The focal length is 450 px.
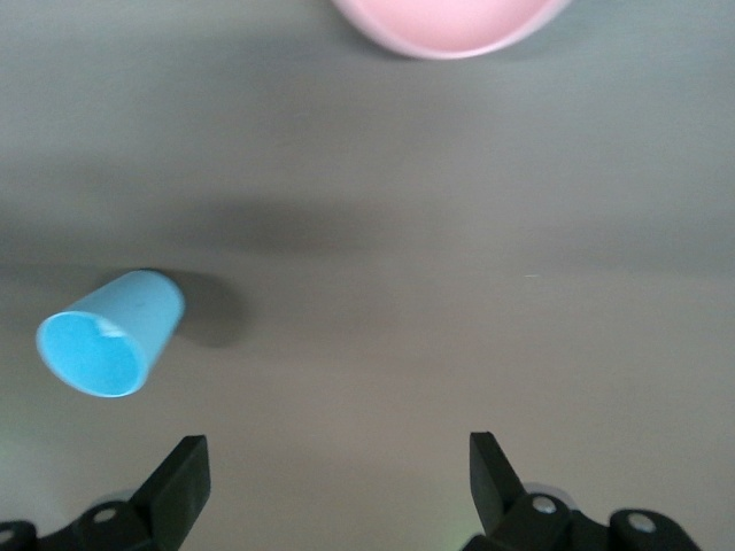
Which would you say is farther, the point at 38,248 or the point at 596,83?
the point at 38,248

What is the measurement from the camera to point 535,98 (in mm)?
278

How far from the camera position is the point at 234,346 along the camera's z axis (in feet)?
1.324

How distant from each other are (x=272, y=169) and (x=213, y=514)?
1.435ft

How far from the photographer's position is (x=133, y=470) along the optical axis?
0.510 m

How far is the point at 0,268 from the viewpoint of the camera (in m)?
0.389

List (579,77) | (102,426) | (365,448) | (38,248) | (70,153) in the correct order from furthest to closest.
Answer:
(102,426)
(365,448)
(38,248)
(70,153)
(579,77)

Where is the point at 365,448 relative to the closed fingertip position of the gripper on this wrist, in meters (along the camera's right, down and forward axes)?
(0.006, 0.114, 0.285)

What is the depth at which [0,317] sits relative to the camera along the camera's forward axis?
417mm

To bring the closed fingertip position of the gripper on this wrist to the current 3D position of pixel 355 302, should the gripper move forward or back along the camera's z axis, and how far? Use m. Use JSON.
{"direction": "forward", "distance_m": 0.202}

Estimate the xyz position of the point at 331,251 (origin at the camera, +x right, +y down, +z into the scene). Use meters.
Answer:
(-0.030, -0.020, 0.347)

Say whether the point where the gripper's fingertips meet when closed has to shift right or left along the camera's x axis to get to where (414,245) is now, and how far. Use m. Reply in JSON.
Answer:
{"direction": "right", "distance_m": 0.044}

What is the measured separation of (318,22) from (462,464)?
40.5cm

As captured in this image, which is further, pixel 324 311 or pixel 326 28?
pixel 324 311

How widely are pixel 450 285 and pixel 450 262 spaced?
0.066 feet

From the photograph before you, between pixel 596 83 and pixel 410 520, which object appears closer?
pixel 596 83

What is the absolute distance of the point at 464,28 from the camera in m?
0.243

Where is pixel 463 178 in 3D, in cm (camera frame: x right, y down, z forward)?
(6.4, -6.8, 30.7)

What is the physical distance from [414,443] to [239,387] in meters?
0.180

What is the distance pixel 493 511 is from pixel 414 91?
0.246 m

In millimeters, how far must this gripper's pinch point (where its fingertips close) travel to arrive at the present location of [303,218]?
204

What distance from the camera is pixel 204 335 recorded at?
40.2cm

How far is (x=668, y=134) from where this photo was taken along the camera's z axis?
27.9cm

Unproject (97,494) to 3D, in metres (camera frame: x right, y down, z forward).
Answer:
(-0.333, 0.265, 0.536)

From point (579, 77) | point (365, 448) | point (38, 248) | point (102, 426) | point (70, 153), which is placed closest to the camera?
point (579, 77)

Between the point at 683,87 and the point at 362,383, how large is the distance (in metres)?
0.323

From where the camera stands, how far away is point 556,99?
27.7cm
